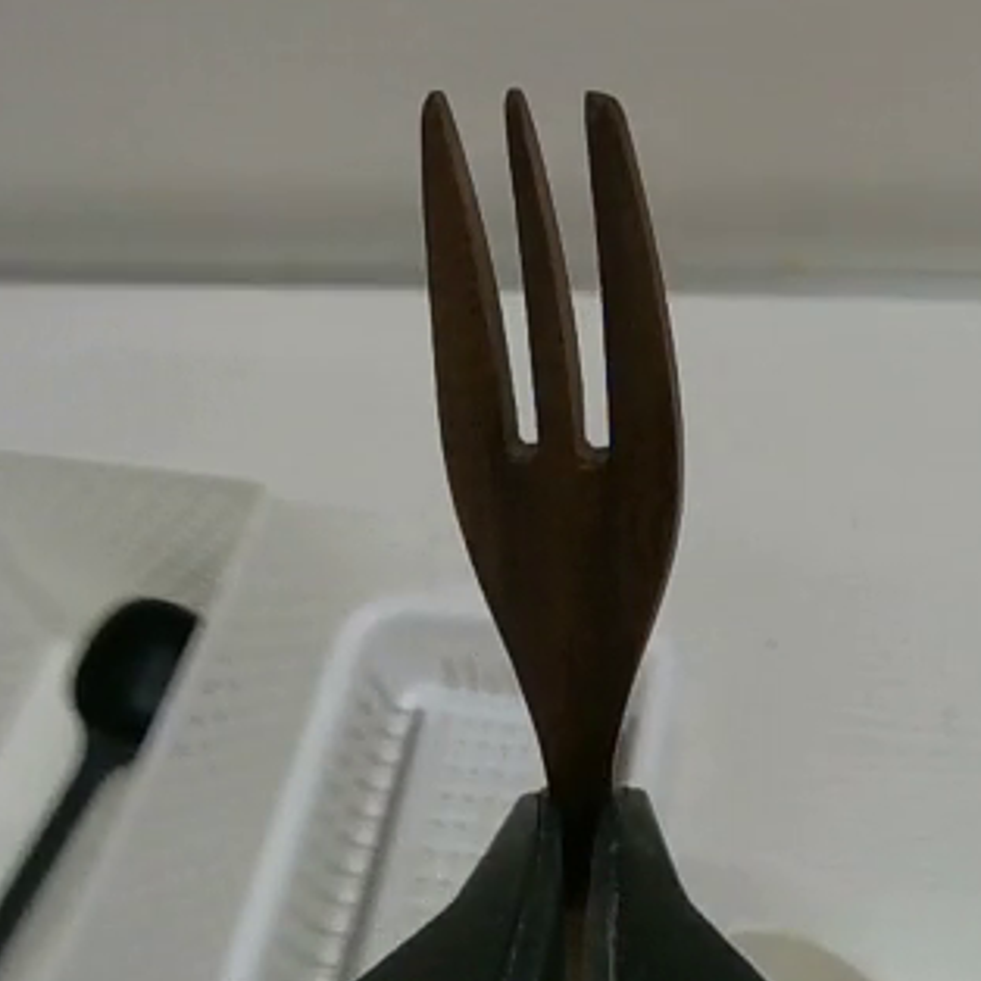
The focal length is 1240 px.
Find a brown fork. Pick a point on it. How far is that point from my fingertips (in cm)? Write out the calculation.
Where the fingertips would meet: pixel (590, 821), depth ≈ 14.9 cm
Brown fork: pixel (570, 520), depth ≈ 12.4 cm
Ahead = object depth - fingertip depth = 12.4 - 14.9 = -2.5 cm
Right of the fingertips ≈ -0.1 cm
Down from the fingertips ≈ -3.3 cm
Total distance = √(ahead² + right² + down²) = √((-2.5)² + (-0.1)² + (-3.3)²) = 4.1 cm
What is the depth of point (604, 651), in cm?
12.6
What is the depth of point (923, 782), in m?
0.38
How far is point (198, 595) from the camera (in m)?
0.38
